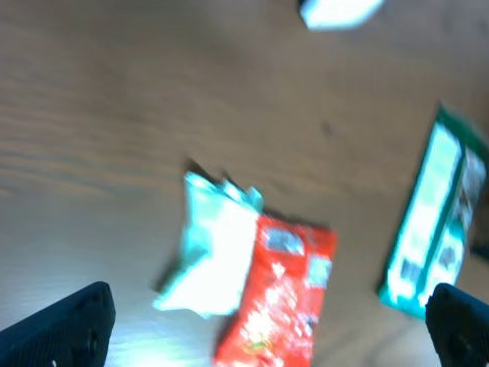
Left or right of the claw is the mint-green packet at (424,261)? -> right
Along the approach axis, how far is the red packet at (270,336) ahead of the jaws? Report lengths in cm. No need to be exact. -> 17
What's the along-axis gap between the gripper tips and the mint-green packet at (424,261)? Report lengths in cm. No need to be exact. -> 30
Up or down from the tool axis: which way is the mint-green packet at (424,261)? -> down
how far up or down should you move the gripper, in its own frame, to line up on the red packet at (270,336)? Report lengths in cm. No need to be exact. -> 22 down
